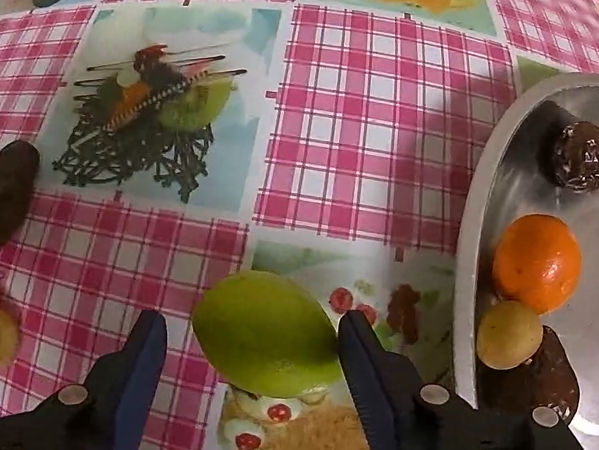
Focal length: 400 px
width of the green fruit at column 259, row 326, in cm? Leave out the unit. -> 3.8
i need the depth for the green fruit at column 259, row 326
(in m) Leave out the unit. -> 0.113
